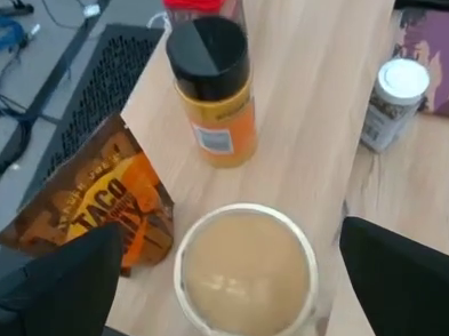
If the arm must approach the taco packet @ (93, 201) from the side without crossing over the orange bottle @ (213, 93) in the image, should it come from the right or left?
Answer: Left
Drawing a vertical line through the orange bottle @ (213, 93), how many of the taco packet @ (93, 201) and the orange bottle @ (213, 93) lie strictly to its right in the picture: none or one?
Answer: None
